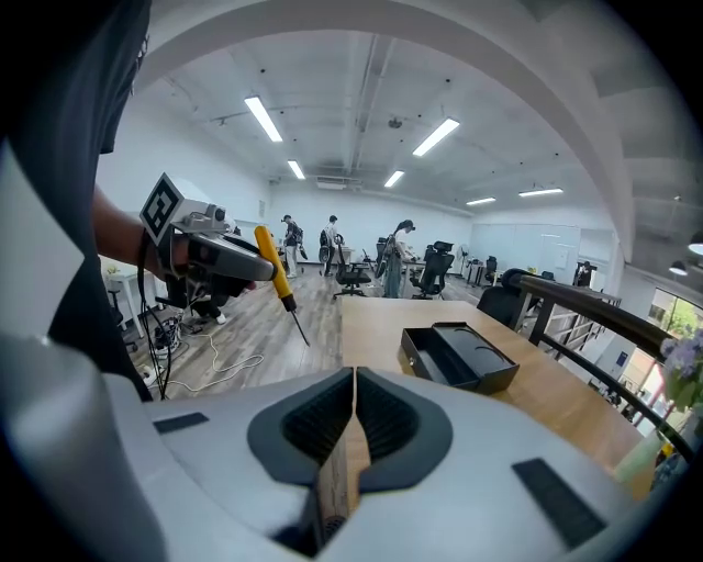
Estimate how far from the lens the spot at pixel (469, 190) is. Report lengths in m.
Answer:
4.69
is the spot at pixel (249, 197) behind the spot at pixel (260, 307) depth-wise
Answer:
Yes.
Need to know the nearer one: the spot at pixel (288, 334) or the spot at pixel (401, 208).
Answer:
spot at pixel (288, 334)
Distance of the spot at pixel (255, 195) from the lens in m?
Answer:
4.19
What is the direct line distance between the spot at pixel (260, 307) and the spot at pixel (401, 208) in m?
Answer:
5.30
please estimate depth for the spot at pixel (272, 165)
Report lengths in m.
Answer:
4.00
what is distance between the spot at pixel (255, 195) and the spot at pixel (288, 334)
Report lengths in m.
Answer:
4.61
